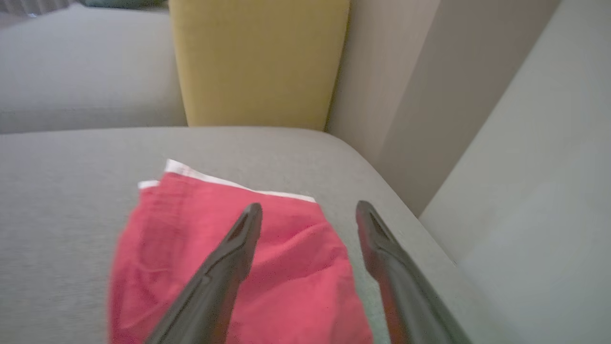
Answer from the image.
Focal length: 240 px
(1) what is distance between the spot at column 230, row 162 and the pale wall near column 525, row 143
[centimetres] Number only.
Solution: 52.5
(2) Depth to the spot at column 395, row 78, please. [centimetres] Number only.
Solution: 37.4
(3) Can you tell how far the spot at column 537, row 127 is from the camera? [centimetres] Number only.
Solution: 40.4
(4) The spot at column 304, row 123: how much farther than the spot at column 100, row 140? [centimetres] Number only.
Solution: 22.8
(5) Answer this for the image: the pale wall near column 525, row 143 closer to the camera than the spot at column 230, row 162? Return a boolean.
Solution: False
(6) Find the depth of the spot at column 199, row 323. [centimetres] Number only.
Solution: 5.7
